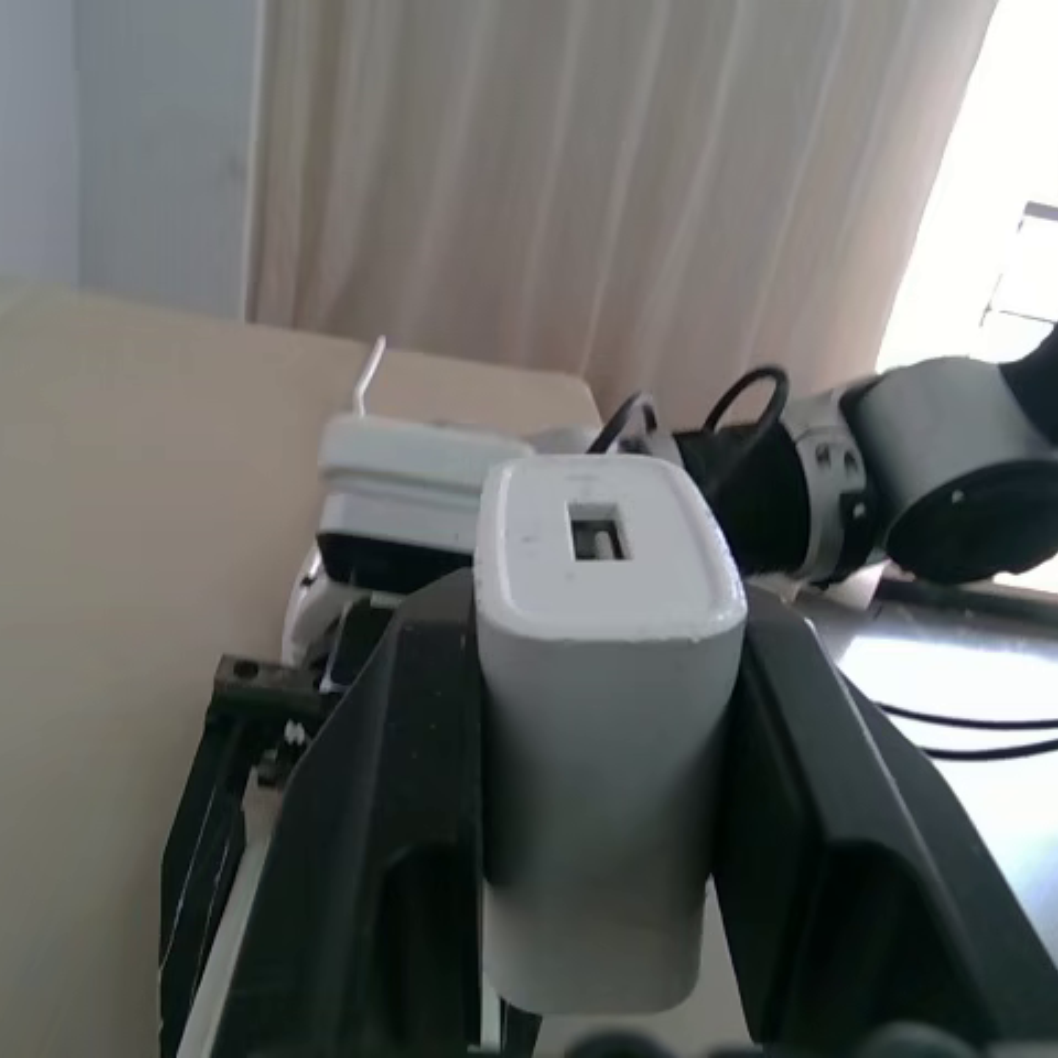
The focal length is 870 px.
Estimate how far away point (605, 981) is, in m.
0.08
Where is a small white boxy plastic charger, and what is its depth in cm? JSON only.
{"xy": [609, 589], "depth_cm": 7.0}
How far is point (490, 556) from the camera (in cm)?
7.5
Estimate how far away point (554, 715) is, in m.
0.07
